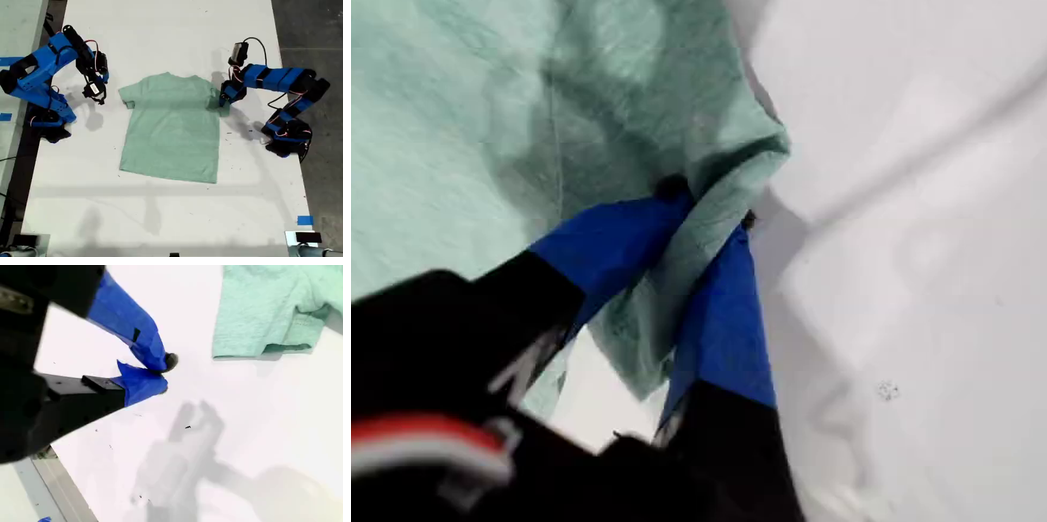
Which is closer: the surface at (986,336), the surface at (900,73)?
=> The surface at (900,73).
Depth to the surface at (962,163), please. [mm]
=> 149 mm.
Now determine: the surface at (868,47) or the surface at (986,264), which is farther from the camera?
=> The surface at (986,264).
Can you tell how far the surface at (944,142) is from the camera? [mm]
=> 147 mm.
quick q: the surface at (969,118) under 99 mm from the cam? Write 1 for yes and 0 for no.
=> 0
